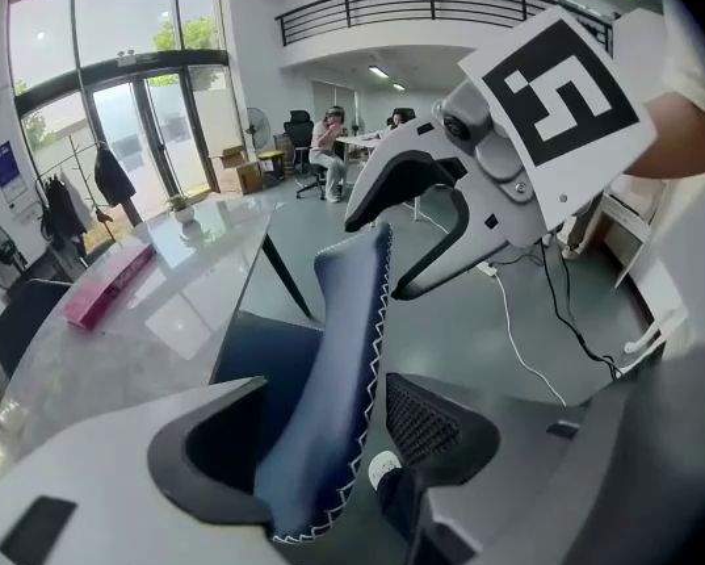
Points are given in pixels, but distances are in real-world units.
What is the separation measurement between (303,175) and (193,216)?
365.9 centimetres

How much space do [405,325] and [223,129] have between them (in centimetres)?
445.9

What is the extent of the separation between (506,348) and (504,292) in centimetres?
48.1

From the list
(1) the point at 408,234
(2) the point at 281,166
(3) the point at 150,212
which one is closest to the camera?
(1) the point at 408,234

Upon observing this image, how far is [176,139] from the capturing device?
208.1 centimetres

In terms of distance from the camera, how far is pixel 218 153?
2.616 metres

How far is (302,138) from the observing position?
2227 mm

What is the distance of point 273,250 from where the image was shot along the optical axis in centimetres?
67.5

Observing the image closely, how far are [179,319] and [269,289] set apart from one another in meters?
1.107

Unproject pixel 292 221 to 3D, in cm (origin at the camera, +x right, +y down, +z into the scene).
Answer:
(-64.5, -66.8, 203.1)

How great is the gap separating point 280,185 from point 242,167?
28.54 inches

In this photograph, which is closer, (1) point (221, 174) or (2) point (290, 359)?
(2) point (290, 359)

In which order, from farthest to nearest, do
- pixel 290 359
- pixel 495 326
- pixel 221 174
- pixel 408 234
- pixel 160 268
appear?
pixel 221 174 → pixel 408 234 → pixel 495 326 → pixel 290 359 → pixel 160 268

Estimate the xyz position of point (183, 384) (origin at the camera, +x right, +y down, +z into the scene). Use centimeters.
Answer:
(-18.4, 11.6, 15.9)

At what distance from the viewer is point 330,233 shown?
5.974ft

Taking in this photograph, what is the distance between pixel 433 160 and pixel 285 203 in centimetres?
272.8

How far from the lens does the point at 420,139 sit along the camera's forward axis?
0.116 m

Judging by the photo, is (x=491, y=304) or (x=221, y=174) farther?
(x=221, y=174)

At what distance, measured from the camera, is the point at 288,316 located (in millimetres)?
1125

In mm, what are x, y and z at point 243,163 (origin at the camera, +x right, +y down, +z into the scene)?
(-1938, -2204, 2972)

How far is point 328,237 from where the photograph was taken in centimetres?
176.8

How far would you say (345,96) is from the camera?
535.1 cm

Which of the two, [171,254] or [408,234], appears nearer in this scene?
[171,254]
